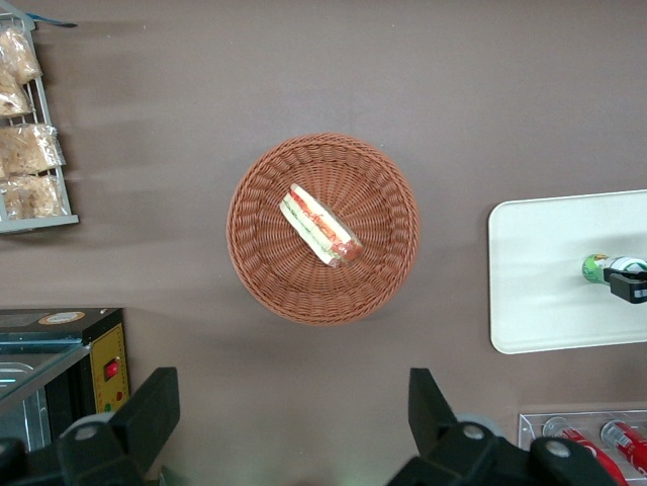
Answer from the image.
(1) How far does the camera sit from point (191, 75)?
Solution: 23.1 in
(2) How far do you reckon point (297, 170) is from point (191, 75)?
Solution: 8.4 in
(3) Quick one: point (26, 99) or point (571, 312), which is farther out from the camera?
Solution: point (571, 312)
